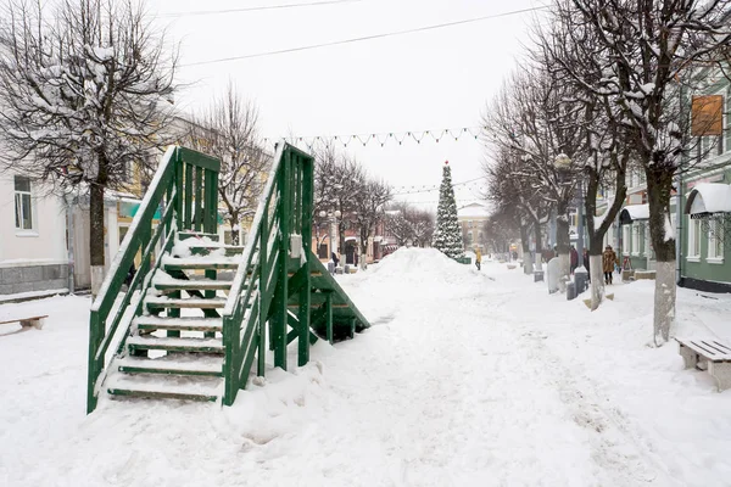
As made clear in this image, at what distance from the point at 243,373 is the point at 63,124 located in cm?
909

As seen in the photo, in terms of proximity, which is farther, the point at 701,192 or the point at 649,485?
the point at 701,192

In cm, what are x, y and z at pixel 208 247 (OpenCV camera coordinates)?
(-173, 5, 516)

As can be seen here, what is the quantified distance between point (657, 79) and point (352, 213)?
2913cm

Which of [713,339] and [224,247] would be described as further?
[713,339]

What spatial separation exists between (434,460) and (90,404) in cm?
288

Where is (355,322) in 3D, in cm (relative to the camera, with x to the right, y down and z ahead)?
(-18, 138, 823)

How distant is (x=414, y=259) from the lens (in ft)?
84.6

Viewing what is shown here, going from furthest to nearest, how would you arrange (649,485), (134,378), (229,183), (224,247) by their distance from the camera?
(229,183) → (224,247) → (134,378) → (649,485)

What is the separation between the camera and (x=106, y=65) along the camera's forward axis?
413 inches

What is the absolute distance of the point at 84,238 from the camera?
64.2 ft

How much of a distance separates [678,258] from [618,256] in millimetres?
8311

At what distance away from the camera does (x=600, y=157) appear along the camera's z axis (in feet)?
36.9

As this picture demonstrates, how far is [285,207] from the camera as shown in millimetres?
5188

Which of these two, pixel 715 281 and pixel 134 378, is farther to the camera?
pixel 715 281

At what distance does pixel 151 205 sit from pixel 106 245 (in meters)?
19.3

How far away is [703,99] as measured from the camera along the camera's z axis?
30.8ft

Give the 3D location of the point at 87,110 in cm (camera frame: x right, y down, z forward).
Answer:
(-601, -288, 1009)

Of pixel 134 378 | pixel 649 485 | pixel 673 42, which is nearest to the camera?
pixel 649 485

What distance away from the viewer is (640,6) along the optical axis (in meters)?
6.59

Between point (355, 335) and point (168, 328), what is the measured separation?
414 centimetres

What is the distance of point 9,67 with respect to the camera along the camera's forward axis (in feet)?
35.5

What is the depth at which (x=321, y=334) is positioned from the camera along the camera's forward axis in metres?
7.40
